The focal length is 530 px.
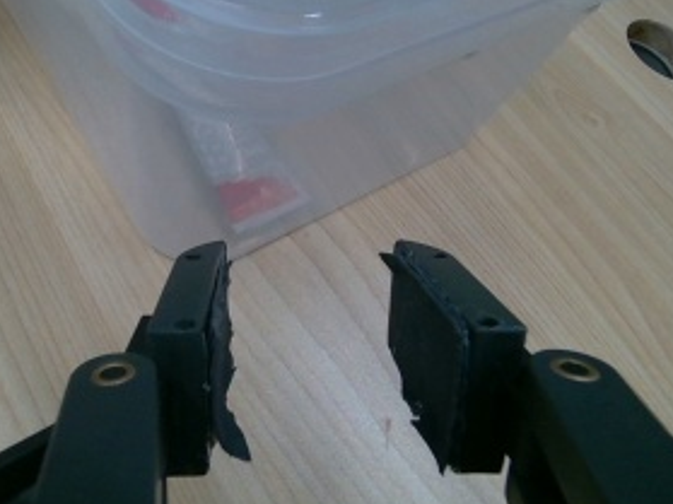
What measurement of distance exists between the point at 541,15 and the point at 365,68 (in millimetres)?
71

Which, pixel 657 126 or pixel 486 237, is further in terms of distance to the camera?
pixel 657 126

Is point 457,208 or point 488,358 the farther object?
point 457,208

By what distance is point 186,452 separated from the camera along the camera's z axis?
7.3cm

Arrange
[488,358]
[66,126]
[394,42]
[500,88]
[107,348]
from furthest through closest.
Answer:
[500,88] → [66,126] → [107,348] → [394,42] → [488,358]

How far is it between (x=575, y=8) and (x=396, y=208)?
0.093m

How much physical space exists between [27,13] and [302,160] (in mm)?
147

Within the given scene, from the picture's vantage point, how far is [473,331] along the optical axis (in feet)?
0.245

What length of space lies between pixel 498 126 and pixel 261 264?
0.145 m

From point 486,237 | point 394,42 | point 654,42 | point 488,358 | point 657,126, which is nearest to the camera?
point 488,358

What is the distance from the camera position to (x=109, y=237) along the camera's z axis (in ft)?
0.593

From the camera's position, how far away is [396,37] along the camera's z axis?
122mm

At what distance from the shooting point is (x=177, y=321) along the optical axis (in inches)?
2.82

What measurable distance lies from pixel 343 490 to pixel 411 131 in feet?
0.419

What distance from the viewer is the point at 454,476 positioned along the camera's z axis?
186 mm

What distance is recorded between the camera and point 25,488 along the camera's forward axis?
2.30 inches

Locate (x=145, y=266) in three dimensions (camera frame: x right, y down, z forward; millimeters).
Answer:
(-68, 5, 181)

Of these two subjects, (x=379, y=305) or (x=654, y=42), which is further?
(x=654, y=42)

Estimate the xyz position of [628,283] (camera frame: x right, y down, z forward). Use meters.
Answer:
(0.128, 0.014, 0.251)

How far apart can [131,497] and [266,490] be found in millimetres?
128

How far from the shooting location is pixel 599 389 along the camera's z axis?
6.8cm

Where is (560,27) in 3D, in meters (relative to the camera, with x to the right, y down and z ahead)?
(0.077, -0.078, 0.192)

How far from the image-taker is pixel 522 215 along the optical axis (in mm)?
249
